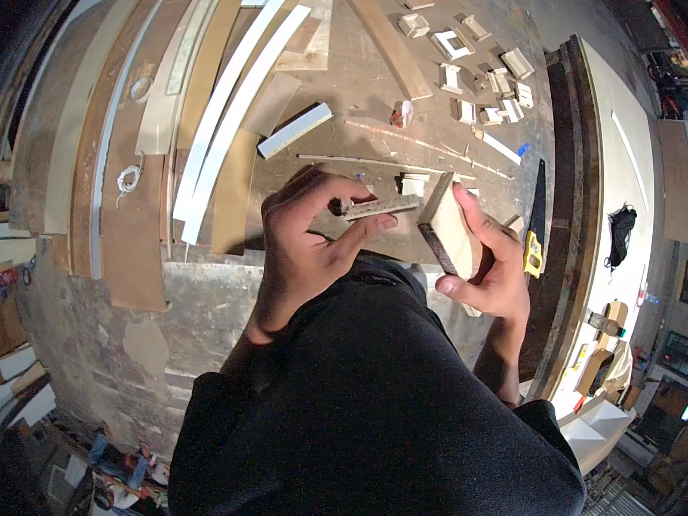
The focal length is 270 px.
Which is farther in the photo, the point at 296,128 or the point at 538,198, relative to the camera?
the point at 538,198

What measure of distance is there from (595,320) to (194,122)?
182.2 centimetres

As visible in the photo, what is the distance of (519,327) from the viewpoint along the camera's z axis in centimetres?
25.3

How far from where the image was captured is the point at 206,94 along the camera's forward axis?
502 mm

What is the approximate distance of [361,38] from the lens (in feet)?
1.819

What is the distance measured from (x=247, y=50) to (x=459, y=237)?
26.36 inches

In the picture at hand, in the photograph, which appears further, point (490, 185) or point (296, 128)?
point (490, 185)

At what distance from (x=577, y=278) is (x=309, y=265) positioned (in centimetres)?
133.1

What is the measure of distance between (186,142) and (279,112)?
242 millimetres

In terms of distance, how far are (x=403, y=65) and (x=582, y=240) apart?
1124 mm

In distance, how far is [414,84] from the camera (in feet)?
1.906

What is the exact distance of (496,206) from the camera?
26.31 inches

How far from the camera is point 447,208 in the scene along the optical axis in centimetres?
20.4

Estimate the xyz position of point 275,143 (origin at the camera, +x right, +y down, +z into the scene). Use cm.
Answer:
(-16.5, -26.9, 57.8)

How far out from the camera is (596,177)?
2.522 feet

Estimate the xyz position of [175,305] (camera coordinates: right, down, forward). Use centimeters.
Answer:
(-90.1, 25.2, 119.5)

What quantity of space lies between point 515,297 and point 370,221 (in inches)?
6.74

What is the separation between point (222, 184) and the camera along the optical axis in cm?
57.3

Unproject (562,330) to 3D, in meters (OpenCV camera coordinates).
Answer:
(1.075, 0.364, 0.952)

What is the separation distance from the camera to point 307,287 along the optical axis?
221 mm
